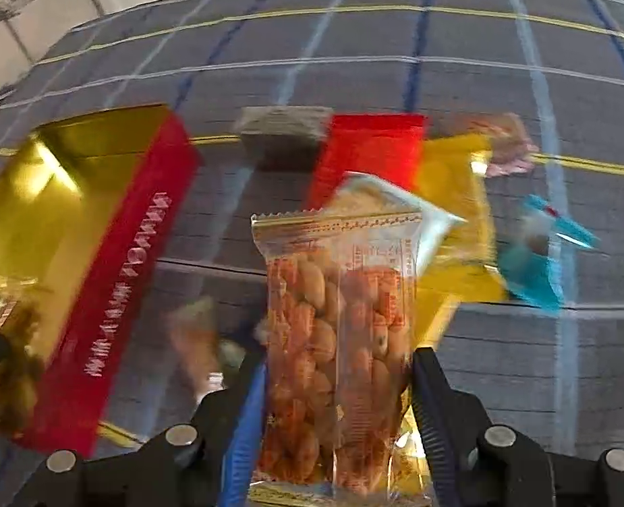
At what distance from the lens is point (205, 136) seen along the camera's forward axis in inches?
12.33

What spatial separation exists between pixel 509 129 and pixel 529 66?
121 mm

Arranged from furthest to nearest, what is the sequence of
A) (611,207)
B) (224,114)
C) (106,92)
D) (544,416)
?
(106,92) > (224,114) > (611,207) > (544,416)

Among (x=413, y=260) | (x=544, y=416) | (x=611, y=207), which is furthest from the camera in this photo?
(x=611, y=207)

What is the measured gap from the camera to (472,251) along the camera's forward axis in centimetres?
19.0

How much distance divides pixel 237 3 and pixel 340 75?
10.25 inches

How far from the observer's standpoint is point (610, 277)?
0.183m

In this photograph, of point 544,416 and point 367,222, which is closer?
point 367,222

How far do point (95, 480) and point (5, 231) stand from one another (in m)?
0.324

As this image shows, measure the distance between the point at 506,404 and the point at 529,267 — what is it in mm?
67

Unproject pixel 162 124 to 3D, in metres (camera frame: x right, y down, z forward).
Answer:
(-0.098, -0.083, 0.248)

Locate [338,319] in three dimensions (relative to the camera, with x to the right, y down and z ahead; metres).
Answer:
(0.008, 0.019, 0.116)

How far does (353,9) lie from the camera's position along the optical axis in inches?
15.39

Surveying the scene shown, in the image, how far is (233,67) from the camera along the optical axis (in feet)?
1.197

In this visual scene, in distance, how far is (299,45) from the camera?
1.197ft

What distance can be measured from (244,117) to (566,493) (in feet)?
0.848

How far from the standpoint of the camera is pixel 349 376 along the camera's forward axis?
109 mm

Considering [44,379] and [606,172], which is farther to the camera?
[606,172]

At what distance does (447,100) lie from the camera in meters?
0.281

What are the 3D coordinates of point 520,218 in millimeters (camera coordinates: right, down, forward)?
(119, -20, 216)

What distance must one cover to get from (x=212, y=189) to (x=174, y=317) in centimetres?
9.7

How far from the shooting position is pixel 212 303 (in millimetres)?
228

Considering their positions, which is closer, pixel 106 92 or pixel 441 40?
pixel 441 40
